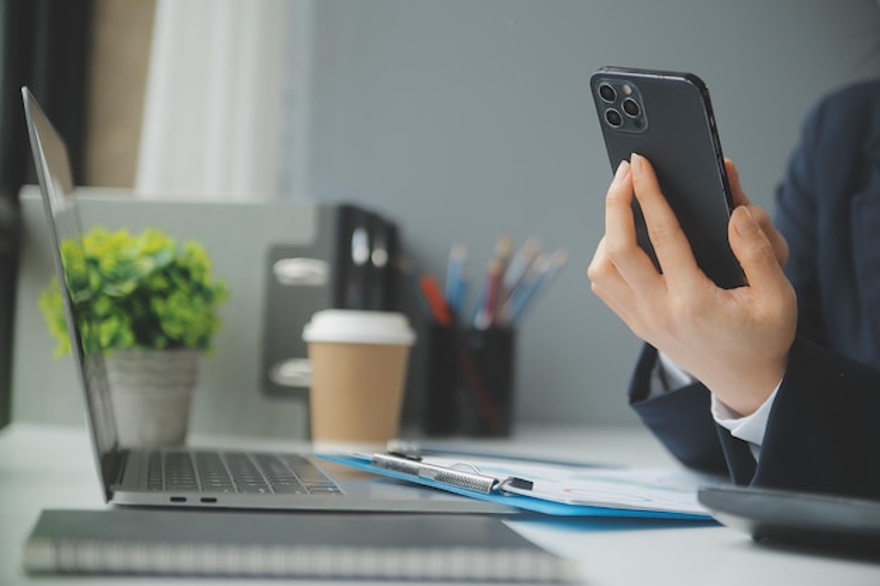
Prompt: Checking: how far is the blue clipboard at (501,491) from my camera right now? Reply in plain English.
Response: Estimated at 32.3 inches.

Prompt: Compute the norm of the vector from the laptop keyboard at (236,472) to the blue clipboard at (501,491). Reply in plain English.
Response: Straight line: 6.2 inches.

